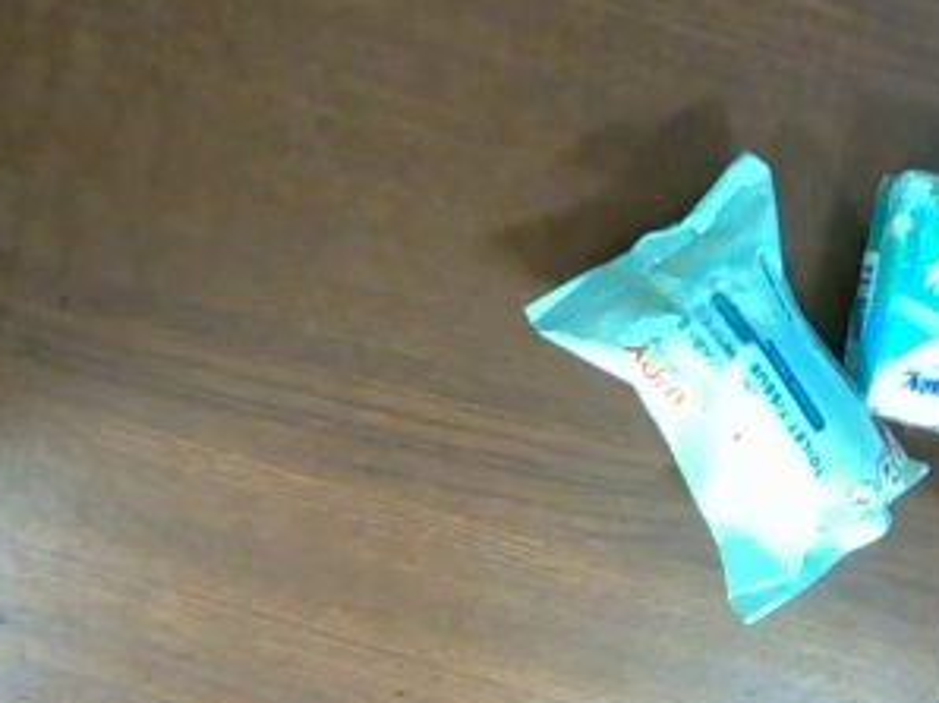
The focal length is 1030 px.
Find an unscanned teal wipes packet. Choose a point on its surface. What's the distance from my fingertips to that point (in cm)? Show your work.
Where the fingertips would meet: at (449, 623), depth ≈ 9.5 cm
Unscanned teal wipes packet: at (682, 316), depth ≈ 30.4 cm
Forward = object depth − fingertip depth = 30.4 − 9.5 = 20.9 cm
Right of the fingertips ≈ 6.7 cm
Down from the fingertips ≈ -1.7 cm
Straight-line distance = √(forward² + right² + down²) = √(20.9² + 6.7² + (-1.7)²) = 22.0 cm
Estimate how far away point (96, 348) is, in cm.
35.2
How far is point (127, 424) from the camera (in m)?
0.35
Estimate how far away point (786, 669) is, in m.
0.35
